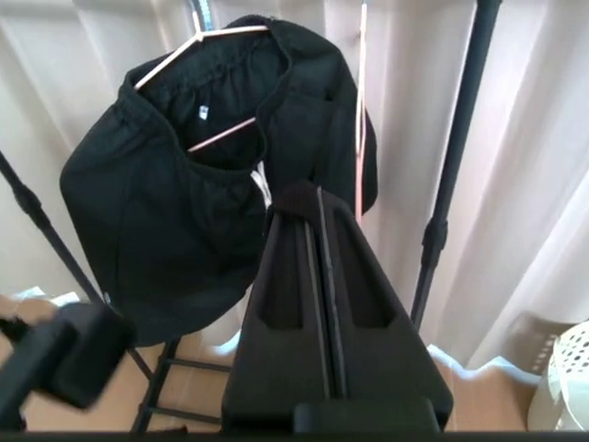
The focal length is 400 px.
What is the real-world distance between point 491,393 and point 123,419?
115.4 cm

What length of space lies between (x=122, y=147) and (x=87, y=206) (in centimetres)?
8.6

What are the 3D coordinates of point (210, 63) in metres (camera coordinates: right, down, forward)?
(-0.107, -0.202, 0.510)

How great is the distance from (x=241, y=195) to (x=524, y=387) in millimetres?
1169

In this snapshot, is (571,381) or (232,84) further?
(571,381)

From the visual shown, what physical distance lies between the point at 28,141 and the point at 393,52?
867 millimetres

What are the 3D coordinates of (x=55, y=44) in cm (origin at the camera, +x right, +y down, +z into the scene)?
(-44.2, -32.8, 72.7)

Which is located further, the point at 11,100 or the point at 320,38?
the point at 11,100

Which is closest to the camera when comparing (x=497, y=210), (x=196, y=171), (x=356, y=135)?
(x=196, y=171)

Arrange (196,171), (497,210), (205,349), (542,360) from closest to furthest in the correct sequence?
(196,171) → (497,210) → (542,360) → (205,349)

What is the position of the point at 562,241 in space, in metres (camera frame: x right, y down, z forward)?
(0.548, 0.041, 0.828)

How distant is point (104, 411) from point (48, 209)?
0.679m

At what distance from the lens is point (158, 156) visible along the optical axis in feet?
1.645

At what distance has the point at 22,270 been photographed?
1473 mm

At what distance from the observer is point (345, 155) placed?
0.689 meters

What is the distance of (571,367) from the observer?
3.829 feet

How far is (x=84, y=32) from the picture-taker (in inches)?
27.69

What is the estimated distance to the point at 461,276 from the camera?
1.049 m

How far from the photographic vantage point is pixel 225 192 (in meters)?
0.529

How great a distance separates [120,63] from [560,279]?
105.9cm

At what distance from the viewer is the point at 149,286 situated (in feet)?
1.881

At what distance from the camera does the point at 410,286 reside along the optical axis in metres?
1.014

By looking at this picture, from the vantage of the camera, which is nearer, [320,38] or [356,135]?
[320,38]
